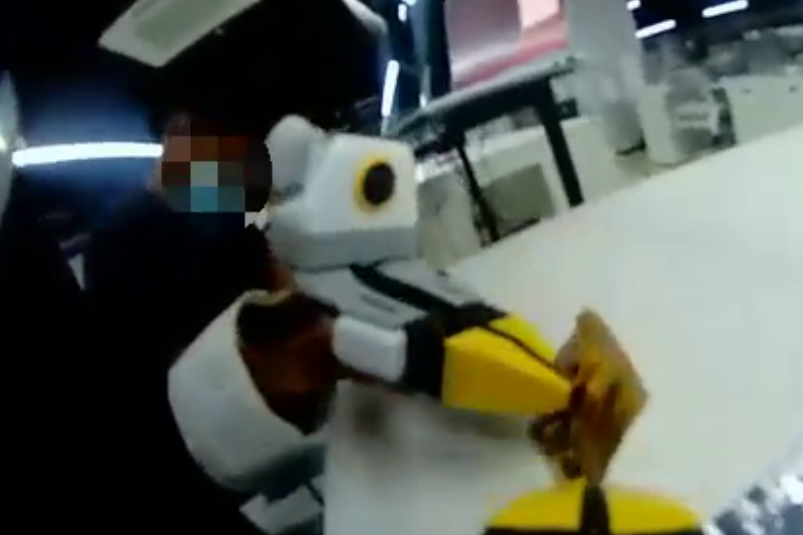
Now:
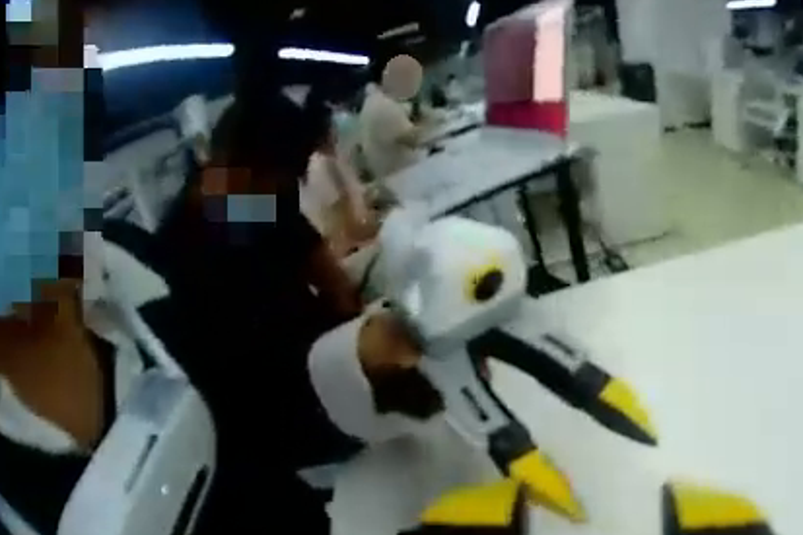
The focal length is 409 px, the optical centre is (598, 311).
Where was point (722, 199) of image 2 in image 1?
hidden
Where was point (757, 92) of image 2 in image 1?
[684, 96]
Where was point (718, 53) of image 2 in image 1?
[638, 73]
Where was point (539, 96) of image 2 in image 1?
[529, 22]
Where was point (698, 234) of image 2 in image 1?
hidden
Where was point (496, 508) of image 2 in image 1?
on the gripper
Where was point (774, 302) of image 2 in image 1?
out of view
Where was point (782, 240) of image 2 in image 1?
[796, 131]
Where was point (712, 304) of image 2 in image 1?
[774, 163]
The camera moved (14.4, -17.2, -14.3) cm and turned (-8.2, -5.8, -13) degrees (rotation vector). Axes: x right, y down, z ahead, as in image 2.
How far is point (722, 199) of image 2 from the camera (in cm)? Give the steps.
Same point in image 1: hidden, so can't triangulate
Depth ≈ 260.1 cm
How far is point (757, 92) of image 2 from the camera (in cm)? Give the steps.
Same point in image 1: (684, 96)
Lens distortion: too large to triangulate
Depth ≈ 287.6 cm
